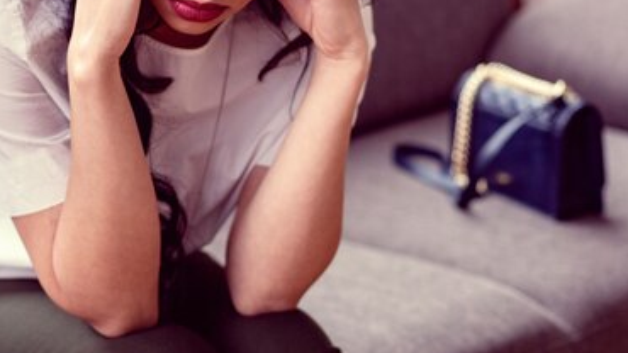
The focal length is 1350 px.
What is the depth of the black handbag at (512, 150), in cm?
198.7
